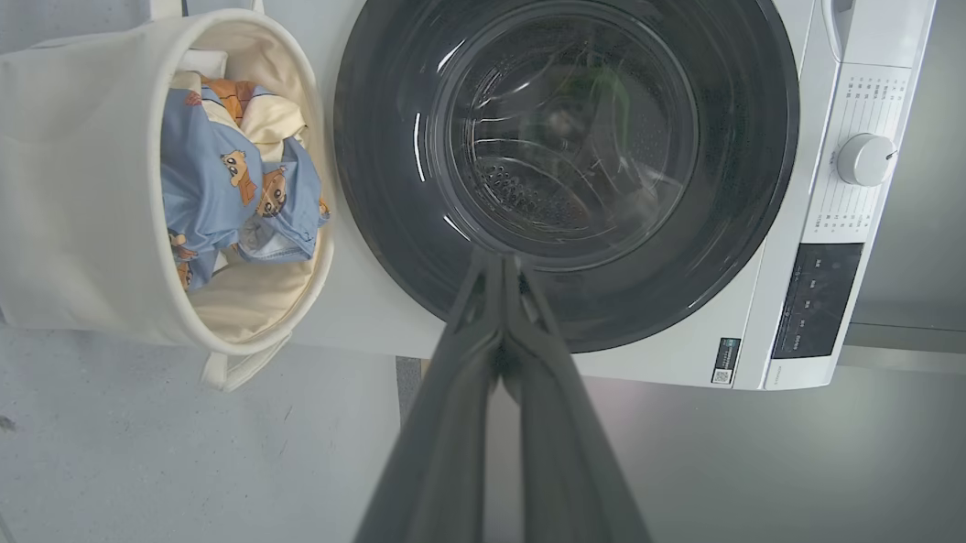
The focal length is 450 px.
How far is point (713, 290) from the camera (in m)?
0.490
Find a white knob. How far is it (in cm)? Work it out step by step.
Position in the image: (868, 152)
Edges: (839, 152), (892, 167)
Size in the image = sqrt((892 - 839)**2 + (167 - 152)**2) = 55 px
Physical size ~ 5.5 cm
Depth = focal length * physical size / size in the image = 450 * 5.5 / 55 = 45.0 cm
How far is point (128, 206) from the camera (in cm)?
30.4
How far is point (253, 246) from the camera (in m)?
0.440
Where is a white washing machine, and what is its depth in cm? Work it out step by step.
Position in the image: (615, 68)
Edges: (331, 143), (898, 143)
Size in the image = 898 - 331 = 567 px
Physical size ~ 60.3 cm
Depth = focal length * physical size / size in the image = 450 * 60.3 / 567 = 47.9 cm
